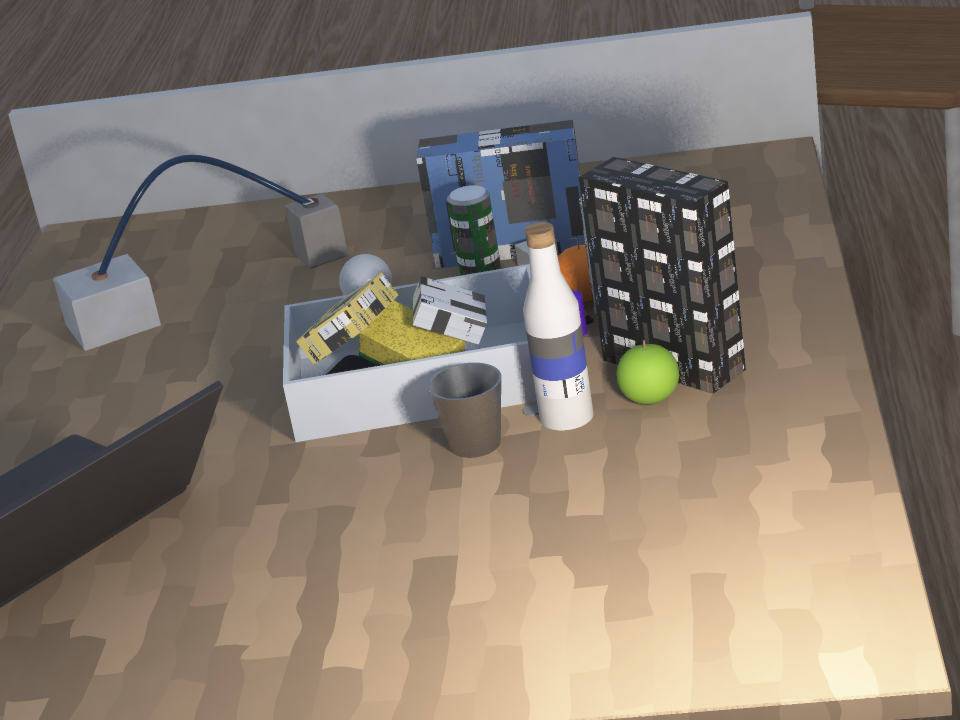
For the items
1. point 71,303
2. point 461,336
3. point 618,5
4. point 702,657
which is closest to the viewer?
point 702,657

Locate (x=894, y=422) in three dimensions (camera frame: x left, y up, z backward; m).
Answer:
(-0.687, -0.104, -3.229)

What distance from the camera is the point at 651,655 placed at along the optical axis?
5.777ft

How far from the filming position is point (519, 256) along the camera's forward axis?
248.6cm

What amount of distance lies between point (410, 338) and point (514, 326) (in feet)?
0.574

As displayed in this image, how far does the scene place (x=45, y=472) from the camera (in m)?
2.195

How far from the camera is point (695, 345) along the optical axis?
213.6cm

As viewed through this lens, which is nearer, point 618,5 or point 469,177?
point 469,177

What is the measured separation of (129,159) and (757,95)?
90.2 centimetres

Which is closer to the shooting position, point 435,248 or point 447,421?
point 447,421

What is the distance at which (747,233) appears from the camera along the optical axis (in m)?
2.494

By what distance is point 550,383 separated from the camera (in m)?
2.105

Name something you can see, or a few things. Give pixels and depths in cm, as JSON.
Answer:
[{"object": "bottle", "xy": [555, 337], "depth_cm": 207.6}]

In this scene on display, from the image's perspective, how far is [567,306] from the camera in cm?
207.0

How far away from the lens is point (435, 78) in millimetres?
2726

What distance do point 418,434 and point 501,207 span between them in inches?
17.28

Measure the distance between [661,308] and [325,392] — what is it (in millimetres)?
384

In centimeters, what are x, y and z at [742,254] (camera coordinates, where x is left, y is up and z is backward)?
(-32.9, 13.2, -244.4)
